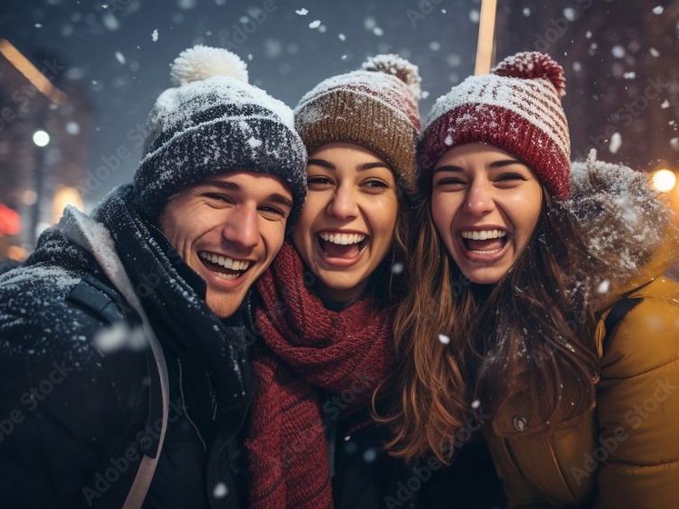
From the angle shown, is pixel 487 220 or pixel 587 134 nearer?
pixel 487 220

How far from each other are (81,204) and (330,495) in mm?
67758

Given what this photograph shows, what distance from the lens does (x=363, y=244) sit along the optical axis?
2.44 m

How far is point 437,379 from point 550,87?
1800 mm

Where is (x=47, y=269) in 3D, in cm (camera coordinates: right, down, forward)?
(-110, 6, 162)

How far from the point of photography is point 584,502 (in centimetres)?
195

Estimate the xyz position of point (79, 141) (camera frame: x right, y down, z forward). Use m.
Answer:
(-30.71, -13.46, 50.65)

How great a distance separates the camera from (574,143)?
49.4ft

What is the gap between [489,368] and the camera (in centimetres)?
206

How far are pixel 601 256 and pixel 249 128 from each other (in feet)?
5.92

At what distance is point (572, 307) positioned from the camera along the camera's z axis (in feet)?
6.47

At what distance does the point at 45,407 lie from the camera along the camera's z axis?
131 centimetres

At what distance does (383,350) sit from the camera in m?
2.34

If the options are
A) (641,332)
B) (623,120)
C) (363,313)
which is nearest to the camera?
(641,332)

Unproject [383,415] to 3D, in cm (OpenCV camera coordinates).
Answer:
(26, 94, 237)

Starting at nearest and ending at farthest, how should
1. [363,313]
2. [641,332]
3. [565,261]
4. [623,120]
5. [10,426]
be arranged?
1. [10,426]
2. [641,332]
3. [565,261]
4. [363,313]
5. [623,120]

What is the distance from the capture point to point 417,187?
249 cm

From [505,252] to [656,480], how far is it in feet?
3.91

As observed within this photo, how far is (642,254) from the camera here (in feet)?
6.04

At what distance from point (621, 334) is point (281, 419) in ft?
5.56

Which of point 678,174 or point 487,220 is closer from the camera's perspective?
point 487,220

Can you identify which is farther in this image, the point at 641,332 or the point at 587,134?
the point at 587,134

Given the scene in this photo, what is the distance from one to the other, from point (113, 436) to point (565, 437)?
6.38ft
